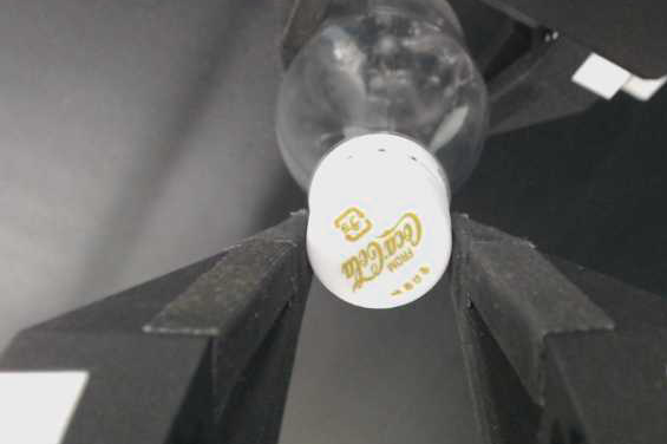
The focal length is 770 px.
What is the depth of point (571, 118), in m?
0.344
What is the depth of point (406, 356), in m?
0.394
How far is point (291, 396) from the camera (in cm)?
40.6
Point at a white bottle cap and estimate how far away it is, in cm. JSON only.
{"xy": [378, 236], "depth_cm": 15.0}
